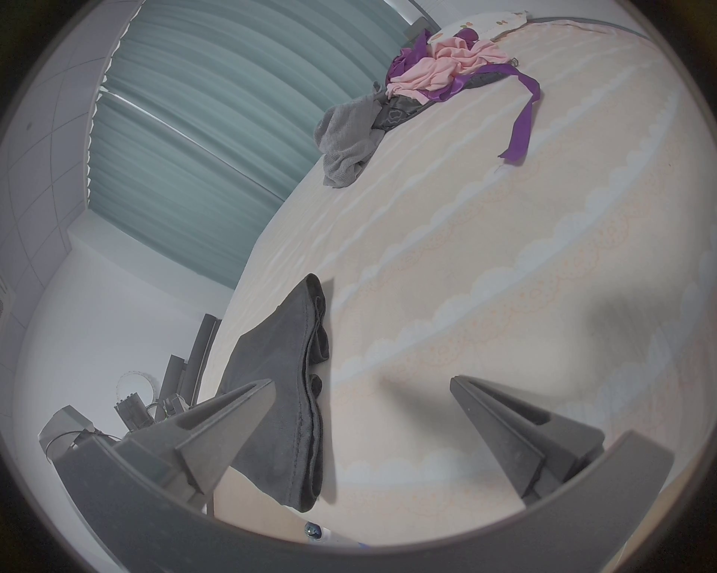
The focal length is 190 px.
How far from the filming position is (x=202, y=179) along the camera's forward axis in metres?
1.300

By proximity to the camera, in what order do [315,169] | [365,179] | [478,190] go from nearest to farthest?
[478,190] < [365,179] < [315,169]

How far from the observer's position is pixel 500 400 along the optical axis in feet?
0.197

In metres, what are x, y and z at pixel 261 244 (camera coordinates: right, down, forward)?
(-0.558, -0.244, 1.039)

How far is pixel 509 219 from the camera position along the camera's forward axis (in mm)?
99

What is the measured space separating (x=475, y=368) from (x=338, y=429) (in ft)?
0.350

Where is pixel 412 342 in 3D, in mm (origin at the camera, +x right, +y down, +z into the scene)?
(34, 35, 117)

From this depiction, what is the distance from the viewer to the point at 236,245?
1.906 metres

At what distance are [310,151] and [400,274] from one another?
62.87 inches

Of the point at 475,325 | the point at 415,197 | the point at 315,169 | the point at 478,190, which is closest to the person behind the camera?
the point at 475,325

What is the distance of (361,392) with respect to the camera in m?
0.127

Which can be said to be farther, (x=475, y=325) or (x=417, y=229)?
(x=417, y=229)

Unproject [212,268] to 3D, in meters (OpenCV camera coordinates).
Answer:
(-1.860, -0.243, 2.110)

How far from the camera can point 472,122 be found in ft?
0.529

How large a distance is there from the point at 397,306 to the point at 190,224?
2449mm

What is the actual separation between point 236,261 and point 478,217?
250.9 centimetres

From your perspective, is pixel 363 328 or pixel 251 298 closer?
pixel 363 328

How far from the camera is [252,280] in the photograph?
698 millimetres

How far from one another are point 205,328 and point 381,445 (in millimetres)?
2672

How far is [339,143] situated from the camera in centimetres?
31.3

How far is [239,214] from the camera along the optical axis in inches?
64.20

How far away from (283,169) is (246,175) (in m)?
0.341

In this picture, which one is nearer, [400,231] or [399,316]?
[399,316]
